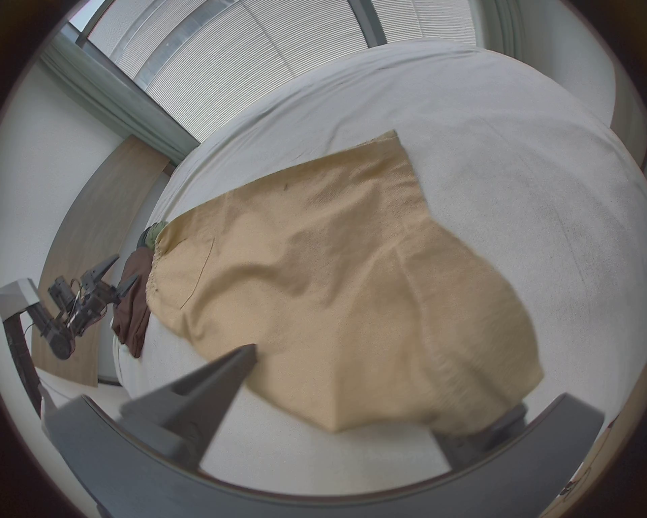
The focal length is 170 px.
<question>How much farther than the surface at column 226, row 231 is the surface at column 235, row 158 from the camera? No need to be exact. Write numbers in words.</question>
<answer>One hundred sixty-two millimetres.</answer>
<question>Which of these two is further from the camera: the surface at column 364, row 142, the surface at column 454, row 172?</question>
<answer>The surface at column 364, row 142.</answer>
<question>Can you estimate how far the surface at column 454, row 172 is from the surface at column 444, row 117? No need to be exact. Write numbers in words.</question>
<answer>One hundred eight millimetres.</answer>
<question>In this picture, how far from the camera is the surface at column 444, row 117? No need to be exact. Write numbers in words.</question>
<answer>One hundred fifty-three millimetres.</answer>
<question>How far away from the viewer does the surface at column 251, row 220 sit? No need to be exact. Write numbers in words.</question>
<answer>Two hundred three millimetres.</answer>
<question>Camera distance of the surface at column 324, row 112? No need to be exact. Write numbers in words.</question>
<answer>Two hundred eighty-two millimetres.</answer>
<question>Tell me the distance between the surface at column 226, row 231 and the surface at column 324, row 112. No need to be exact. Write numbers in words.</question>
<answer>Two hundred ninety-one millimetres.</answer>
